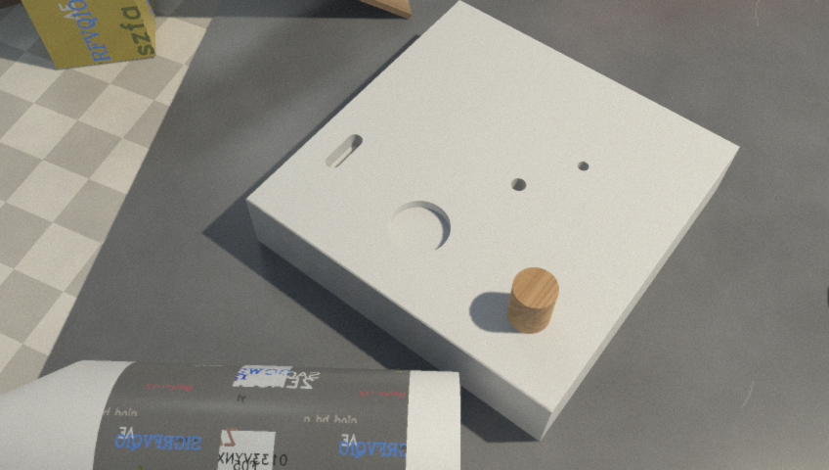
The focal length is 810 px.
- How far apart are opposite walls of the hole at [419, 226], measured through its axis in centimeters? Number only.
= 2.3
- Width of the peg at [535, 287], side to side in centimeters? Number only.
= 1.5
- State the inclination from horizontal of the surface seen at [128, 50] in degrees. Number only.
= 90
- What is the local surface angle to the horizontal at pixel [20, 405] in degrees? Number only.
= 30
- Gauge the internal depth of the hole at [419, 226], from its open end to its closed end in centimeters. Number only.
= 0.4
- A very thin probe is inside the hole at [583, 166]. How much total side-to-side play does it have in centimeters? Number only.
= 0.4
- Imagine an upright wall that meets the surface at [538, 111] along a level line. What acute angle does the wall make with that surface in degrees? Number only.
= 90
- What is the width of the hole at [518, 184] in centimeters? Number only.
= 0.6
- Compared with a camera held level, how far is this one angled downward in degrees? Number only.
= 58
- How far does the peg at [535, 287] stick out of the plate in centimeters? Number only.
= 1.9
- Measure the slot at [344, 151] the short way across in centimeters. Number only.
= 0.6
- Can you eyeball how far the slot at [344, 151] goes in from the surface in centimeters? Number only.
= 0.7
